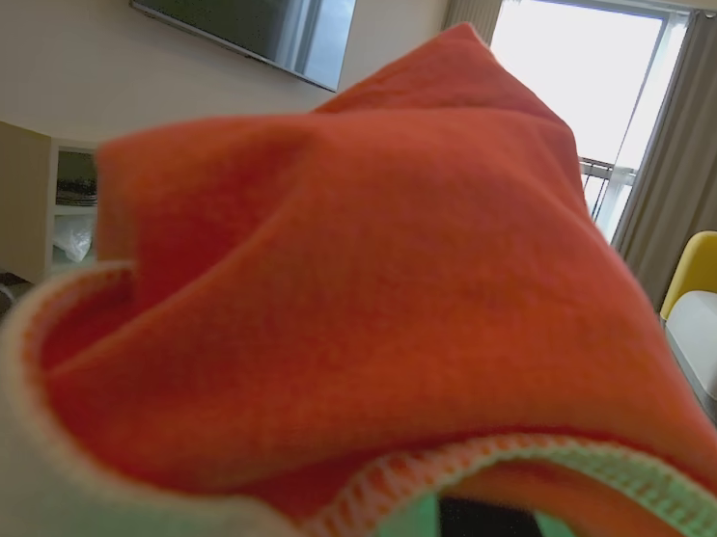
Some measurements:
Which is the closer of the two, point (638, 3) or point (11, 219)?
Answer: Point (11, 219)
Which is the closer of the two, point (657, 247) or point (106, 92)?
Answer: Point (106, 92)
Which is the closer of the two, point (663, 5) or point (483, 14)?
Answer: Point (663, 5)
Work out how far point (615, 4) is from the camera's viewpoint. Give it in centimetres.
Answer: About 316 centimeters
